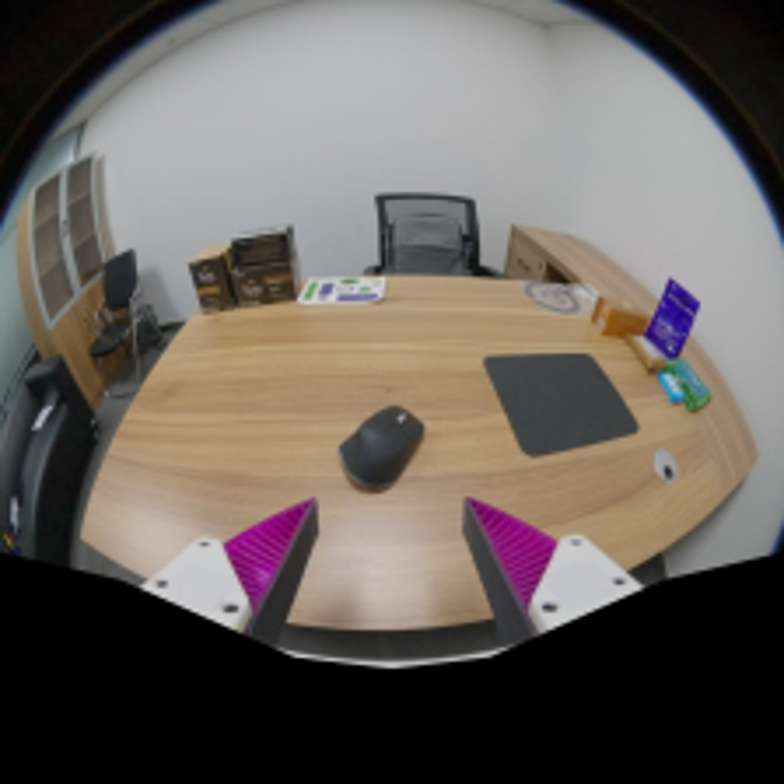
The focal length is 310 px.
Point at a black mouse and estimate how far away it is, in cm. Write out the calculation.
Location: (376, 456)
Endpoints: (361, 426), (403, 468)
Size in pixels = √((403 - 361)² + (468 - 426)²) = 59 px
Physical size ≈ 6.8 cm
Depth = focal length · physical size / size in pixels = 310 · 6.8 / 59 = 35.7 cm
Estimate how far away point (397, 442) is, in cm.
34.6
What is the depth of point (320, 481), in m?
0.35
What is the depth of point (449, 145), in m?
1.28
